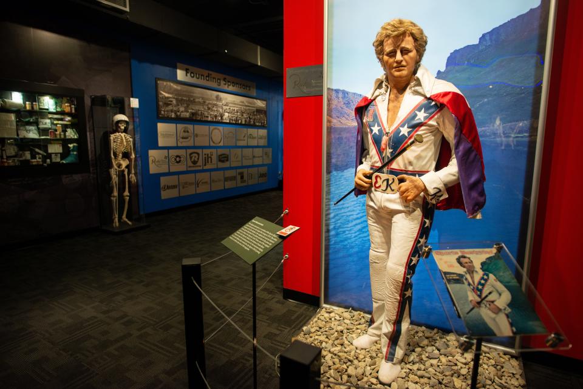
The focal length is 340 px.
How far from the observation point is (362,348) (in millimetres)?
2154

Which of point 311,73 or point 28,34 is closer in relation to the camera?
point 311,73

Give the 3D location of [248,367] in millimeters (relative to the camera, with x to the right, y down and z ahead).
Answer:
(-264, 1068, 2082)

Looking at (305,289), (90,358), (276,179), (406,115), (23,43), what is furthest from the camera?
(276,179)

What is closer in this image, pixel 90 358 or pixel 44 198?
pixel 90 358

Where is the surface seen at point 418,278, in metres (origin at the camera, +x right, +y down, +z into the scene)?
(0.90, 0.60, 2.39)

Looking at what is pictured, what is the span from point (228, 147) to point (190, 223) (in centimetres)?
265

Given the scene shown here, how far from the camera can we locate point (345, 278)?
2.64 metres

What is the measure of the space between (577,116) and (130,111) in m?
5.29

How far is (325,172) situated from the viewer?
2551mm

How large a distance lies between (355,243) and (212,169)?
17.9ft

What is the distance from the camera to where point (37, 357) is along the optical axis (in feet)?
7.06

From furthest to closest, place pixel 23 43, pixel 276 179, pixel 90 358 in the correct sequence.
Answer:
pixel 276 179, pixel 23 43, pixel 90 358

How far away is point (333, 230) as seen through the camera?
2.62 metres

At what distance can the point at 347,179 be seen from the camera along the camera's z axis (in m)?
2.50

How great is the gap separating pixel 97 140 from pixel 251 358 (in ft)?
14.2

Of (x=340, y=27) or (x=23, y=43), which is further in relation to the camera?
(x=23, y=43)

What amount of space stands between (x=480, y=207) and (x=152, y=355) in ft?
7.06

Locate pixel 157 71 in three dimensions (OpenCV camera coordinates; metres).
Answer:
(-2.41, -2.22, 6.07)

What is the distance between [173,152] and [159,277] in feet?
11.9

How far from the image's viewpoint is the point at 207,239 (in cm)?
480

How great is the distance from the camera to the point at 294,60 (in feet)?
8.43

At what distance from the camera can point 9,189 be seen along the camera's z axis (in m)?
4.21
